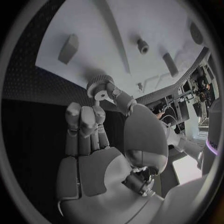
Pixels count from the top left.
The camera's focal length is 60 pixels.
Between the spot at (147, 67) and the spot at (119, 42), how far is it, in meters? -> around 0.084 m
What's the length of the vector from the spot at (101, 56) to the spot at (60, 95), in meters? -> around 0.151 m
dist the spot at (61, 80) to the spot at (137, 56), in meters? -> around 0.152 m
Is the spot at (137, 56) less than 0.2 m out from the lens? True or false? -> true
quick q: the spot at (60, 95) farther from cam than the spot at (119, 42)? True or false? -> true
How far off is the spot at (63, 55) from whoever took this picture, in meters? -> around 0.042 m
